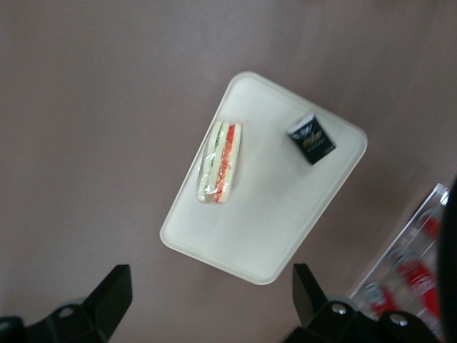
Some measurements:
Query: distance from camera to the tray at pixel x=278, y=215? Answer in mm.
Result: Maybe 540 millimetres.
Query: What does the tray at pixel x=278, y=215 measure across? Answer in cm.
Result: Around 26.8 centimetres across.
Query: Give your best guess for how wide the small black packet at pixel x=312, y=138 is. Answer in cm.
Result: Somewhere near 4.9 centimetres.
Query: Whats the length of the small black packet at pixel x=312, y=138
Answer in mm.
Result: It's about 72 millimetres long.
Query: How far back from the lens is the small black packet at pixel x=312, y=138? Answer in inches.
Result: Maybe 17.9 inches.
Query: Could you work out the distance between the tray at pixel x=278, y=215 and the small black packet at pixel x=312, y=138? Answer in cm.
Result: It comes to 17.0 centimetres.
